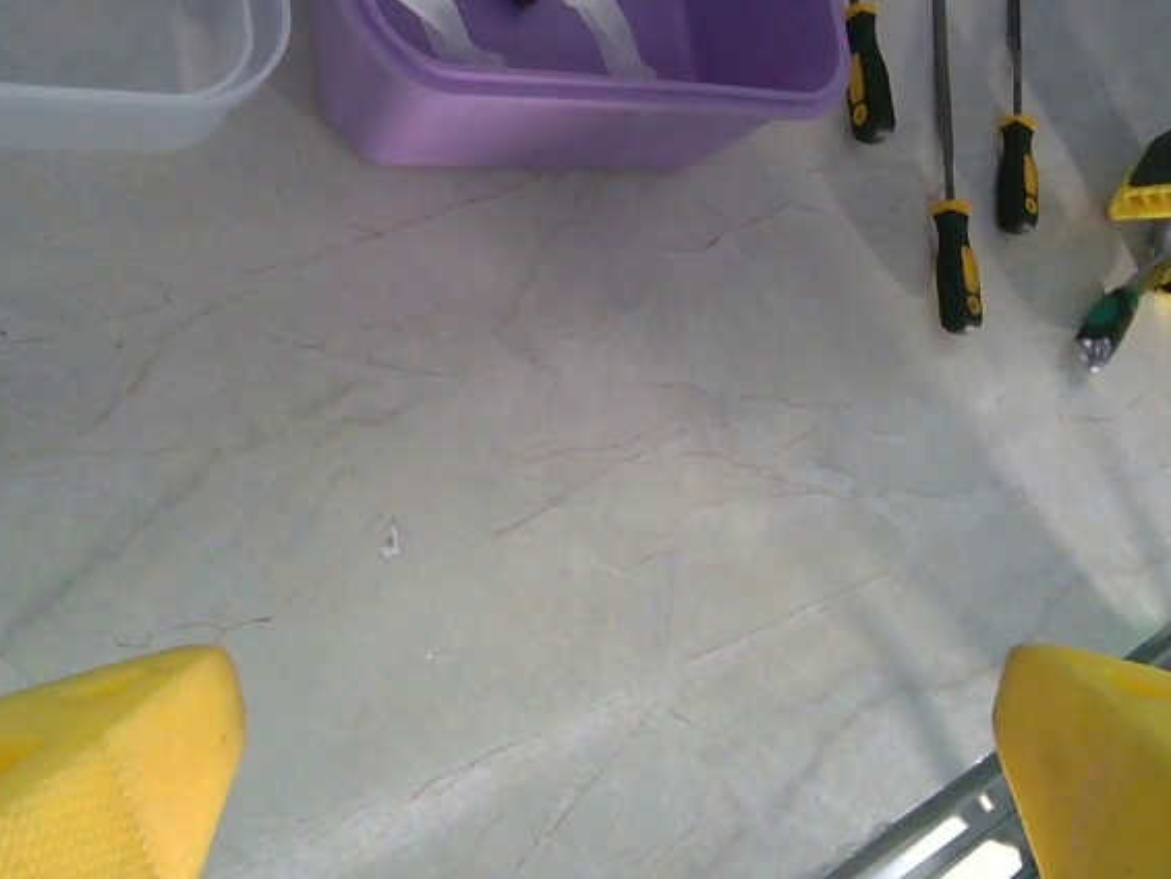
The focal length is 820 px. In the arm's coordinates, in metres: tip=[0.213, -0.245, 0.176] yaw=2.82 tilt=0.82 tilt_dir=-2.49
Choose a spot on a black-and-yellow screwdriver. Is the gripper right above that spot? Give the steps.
Black-and-yellow screwdriver: at (958, 268)
Going straight down, the gripper lands at: (327, 608)
Gap right in the picture ≈ 0.254 m
Gap up in the picture ≈ 0.134 m
Picture right, in the arm's axes = (cos(yaw), sin(yaw)) = (cos(2.82), sin(2.82)) = (-0.949, 0.316)
Picture up, in the arm's axes = (-sin(yaw), cos(yaw)) = (-0.316, -0.949)
Move = gap right · picture right + gap up · picture up = 0.254 · (-0.949, 0.316) + 0.134 · (-0.316, -0.949) = (-0.283, -0.047) m
Target = tip + move = (0.213, -0.245) + (-0.283, -0.047) = (-0.070, -0.292) m
Distance to move = √((-0.283)² + (-0.047)²) = 0.287 m
Lined up (within 0.02 m)? 0.287 ≥ 0.02, so no
